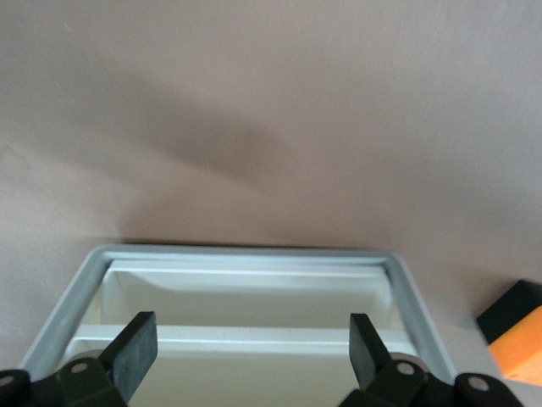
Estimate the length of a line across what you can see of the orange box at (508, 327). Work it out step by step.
True size ≈ 8.5 cm
Edges: (508, 290), (508, 378)
Size in the image = 378 − 290 = 88 px
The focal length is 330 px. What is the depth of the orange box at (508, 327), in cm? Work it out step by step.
Depth = focal length × true size / size in the image = 330 × 8.5 / 88 = 31.9 cm
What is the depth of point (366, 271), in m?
0.299
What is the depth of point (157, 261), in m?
0.295
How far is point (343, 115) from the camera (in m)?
0.236
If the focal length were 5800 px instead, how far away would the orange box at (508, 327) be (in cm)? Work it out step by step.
Depth = focal length × true size / size in the image = 5800 × 8.5 / 88 = 560.2 cm
